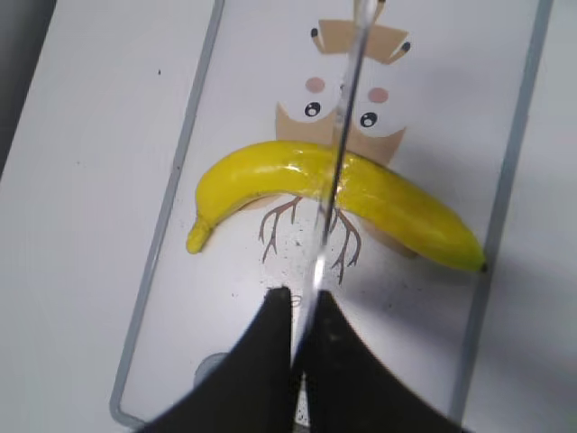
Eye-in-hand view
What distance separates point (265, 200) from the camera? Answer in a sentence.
The distance between the lens and point (265, 200) is 0.298 metres.
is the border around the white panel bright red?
no, the border is grey.
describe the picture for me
a close-up looking down at a yellow banana lying across a white board printed with a cartoon animal, with a thin, pale, blurry strip reaching over it from a dark base.
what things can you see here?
a yellow banana, a white board with a cartoon animal face on it, and a blurry pale strip with a dark base in front.
